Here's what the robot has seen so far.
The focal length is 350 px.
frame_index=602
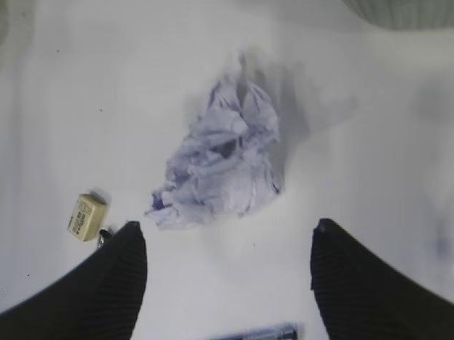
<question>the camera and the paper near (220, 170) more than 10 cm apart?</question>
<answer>yes</answer>
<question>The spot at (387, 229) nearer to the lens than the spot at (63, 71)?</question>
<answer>yes</answer>
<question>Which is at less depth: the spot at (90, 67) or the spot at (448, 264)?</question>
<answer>the spot at (448, 264)</answer>
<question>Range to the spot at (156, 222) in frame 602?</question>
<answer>approximately 23.2 cm</answer>
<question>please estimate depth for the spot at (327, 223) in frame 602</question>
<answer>approximately 11.0 cm</answer>
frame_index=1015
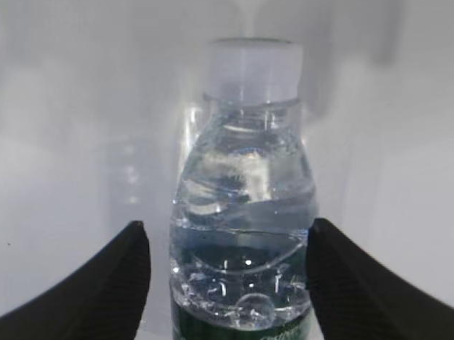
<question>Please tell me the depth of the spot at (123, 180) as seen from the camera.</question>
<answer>approximately 17.0 cm</answer>
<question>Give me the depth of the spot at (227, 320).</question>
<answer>approximately 12.7 cm</answer>
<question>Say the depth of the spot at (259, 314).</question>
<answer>approximately 12.7 cm</answer>
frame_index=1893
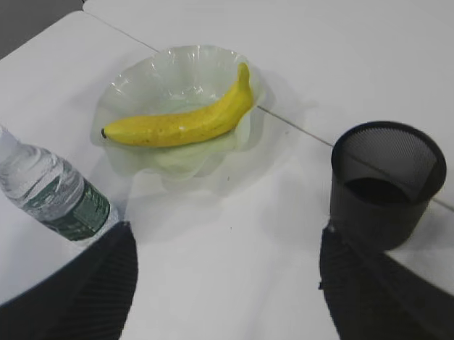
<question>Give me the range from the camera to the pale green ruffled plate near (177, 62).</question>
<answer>approximately 50.4 cm</answer>
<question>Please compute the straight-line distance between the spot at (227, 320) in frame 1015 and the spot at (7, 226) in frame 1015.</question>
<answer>approximately 12.7 cm</answer>
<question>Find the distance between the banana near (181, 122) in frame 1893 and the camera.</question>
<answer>approximately 43.9 cm</answer>
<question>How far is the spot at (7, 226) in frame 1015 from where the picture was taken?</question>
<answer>approximately 18.3 cm</answer>
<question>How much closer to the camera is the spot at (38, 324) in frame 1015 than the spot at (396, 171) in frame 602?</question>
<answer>14.0 cm</answer>
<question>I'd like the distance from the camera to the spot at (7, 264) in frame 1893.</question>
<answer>approximately 43.0 cm</answer>
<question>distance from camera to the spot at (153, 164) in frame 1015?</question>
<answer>approximately 16.6 cm</answer>
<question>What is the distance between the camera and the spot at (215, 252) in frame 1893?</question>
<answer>approximately 38.0 cm</answer>
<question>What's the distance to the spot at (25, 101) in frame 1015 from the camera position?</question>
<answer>approximately 15.5 cm</answer>
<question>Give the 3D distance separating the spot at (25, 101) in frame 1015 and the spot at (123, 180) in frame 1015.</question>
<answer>approximately 5.4 cm</answer>
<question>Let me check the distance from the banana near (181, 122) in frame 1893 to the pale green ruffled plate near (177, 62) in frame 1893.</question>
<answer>approximately 11.6 cm</answer>
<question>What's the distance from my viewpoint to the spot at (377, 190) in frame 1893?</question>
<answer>approximately 36.2 cm</answer>
